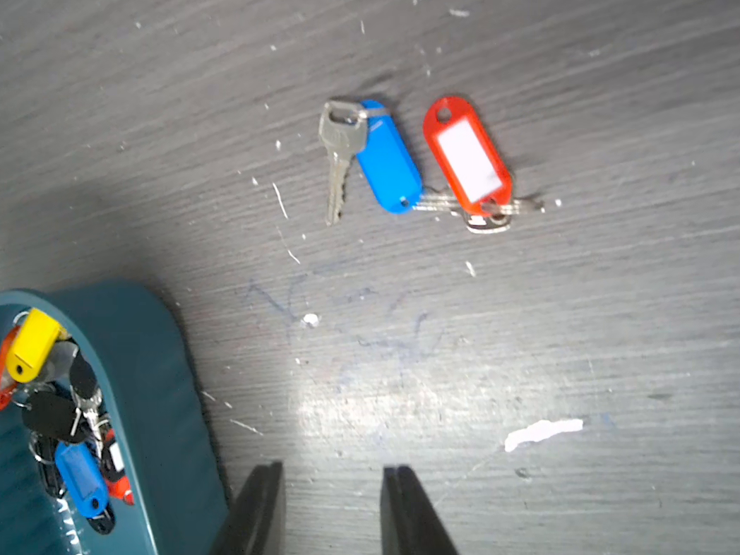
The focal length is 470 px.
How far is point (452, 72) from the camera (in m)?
0.20
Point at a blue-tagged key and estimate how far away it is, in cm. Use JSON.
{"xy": [387, 162], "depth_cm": 20.5}
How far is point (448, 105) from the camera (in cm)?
19.6
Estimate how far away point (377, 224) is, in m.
0.22
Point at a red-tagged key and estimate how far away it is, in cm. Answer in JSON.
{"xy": [452, 130], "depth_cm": 19.5}
